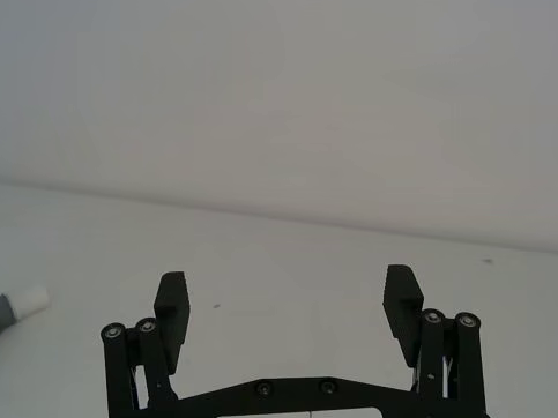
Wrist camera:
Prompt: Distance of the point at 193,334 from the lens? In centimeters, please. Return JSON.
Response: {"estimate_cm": 37.4}

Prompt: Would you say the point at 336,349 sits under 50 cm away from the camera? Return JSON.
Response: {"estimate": true}

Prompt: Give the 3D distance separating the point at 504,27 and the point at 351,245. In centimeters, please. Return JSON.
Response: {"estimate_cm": 24.9}

